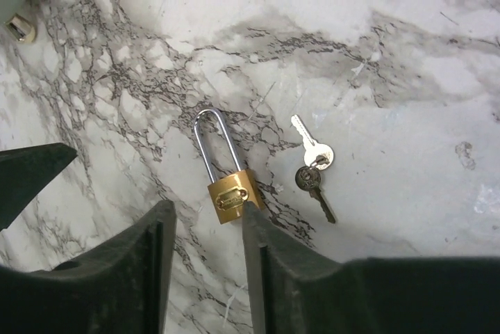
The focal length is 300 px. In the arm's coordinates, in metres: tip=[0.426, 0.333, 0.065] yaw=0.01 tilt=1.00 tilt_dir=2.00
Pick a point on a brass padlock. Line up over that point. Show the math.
Brass padlock: at (232, 197)
Going straight down, the gripper lands at: (250, 199)
Offset right in the picture ≈ -0.005 m
Offset up in the picture ≈ 0.002 m
Picture right, in the arm's axes = (cos(yaw), sin(yaw)) = (cos(0.01), sin(0.01)) = (1.000, 0.010)
Picture up, in the arm's axes = (-sin(yaw), cos(yaw)) = (-0.010, 1.000)
Move = offset right × picture right + offset up × picture up = -0.005 × (1.000, 0.010) + 0.002 × (-0.010, 1.000) = (-0.005, 0.002) m
New position = tip + move = (0.426, 0.333) + (-0.005, 0.002) = (0.421, 0.335) m
Length of the move = √((-0.005)² + 0.002²) = 0.005 m
Lined up already (within 0.02 m)? 0.005 < 0.02, so yes
